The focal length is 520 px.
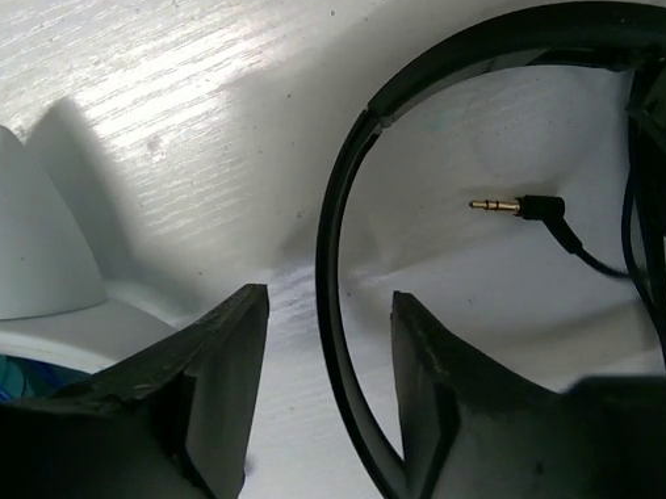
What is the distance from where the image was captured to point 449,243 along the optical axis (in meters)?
0.16

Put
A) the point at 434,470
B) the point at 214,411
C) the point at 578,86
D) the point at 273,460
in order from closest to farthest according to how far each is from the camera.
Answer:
the point at 434,470
the point at 214,411
the point at 578,86
the point at 273,460

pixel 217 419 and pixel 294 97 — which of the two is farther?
pixel 294 97

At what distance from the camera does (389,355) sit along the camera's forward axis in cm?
17.8

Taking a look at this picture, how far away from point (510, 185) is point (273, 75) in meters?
0.08

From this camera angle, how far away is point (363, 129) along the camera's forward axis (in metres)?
0.12

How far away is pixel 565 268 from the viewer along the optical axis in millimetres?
165

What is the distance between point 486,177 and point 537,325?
0.187ft

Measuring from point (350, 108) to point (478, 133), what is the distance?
0.123 ft

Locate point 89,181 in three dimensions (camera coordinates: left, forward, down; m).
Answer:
(0.071, 0.151, -0.020)

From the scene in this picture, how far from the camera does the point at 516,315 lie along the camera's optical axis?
0.17 m

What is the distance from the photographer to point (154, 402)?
71 mm

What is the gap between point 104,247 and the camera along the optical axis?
0.16 m

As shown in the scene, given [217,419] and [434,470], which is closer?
[434,470]

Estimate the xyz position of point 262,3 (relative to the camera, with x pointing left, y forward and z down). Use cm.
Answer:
(1.8, 13.2, -6.4)

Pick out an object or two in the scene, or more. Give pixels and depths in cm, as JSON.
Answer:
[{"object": "thin headband", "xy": [330, 238], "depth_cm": 13.3}]

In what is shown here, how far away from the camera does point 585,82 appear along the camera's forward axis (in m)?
0.14

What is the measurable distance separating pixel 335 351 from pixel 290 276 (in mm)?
38
